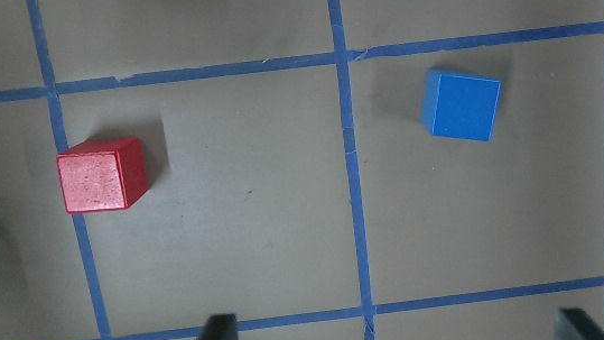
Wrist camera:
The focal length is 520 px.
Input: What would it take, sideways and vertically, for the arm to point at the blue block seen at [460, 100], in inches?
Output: 2.7 right and 2.2 up
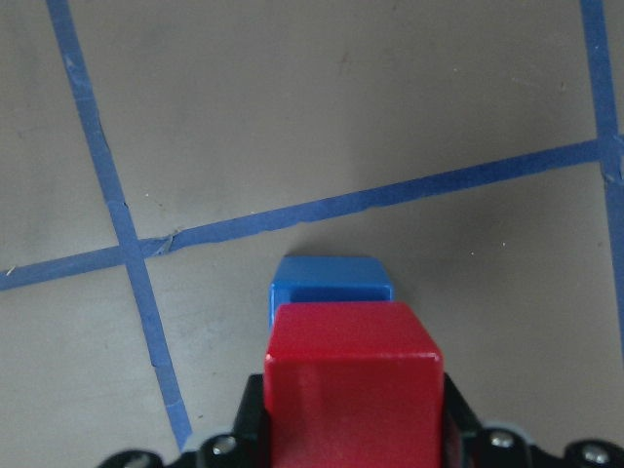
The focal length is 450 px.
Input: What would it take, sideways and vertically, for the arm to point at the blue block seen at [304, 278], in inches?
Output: 0.6 left and 1.4 up
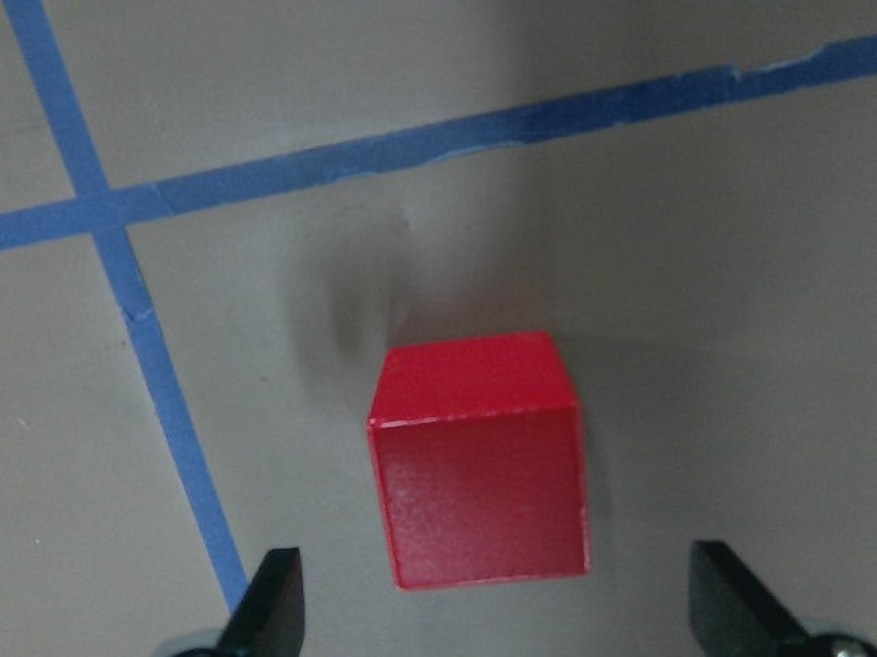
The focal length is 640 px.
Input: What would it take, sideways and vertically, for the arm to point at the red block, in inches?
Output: 0.2 left and 1.5 up
